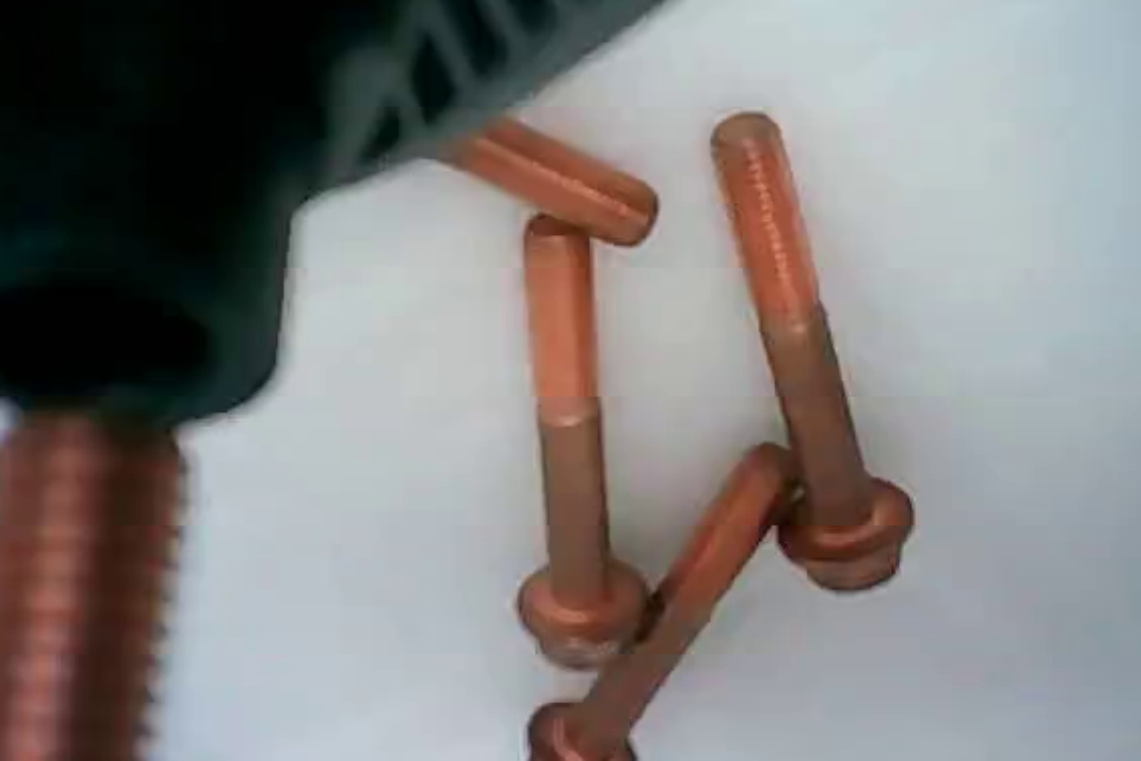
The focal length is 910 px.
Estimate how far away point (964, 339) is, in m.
0.151
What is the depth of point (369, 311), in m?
0.146
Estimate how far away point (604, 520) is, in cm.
14.3
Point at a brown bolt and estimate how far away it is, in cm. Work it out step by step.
Location: (846, 532)
Edge pixels: (777, 128), (858, 588)
Size in the image = √((858 − 777)² + (588 − 128)²) = 467 px
True size ≈ 7.1 cm
Distance = focal length × true size ÷ size in the image = 910 × 7.1 ÷ 467 = 13.8 cm
